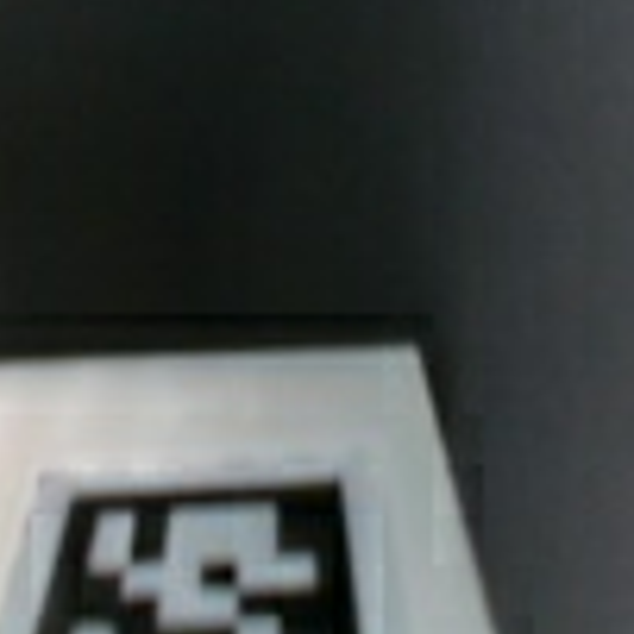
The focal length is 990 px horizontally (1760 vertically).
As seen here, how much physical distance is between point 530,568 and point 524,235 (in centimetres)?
1.8

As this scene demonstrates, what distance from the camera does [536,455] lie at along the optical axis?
9.2cm

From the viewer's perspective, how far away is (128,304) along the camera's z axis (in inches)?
3.50

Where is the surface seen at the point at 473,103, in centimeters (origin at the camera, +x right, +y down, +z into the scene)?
(1.4, -1.1, 8.7)

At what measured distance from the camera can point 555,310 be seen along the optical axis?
3.55 inches

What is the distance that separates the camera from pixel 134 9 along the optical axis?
8.5cm

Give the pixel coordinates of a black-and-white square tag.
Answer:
[197,618]

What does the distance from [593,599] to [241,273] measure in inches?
1.47

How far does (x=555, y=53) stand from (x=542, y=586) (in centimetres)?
2.8

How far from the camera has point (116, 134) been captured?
0.086 metres

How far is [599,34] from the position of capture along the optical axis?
86 millimetres

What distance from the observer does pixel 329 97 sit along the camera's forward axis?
0.086 metres

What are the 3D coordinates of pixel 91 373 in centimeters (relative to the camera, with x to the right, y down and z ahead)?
(-2.0, 0.3, 8.7)

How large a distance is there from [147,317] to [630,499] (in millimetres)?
45

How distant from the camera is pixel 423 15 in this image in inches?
3.37
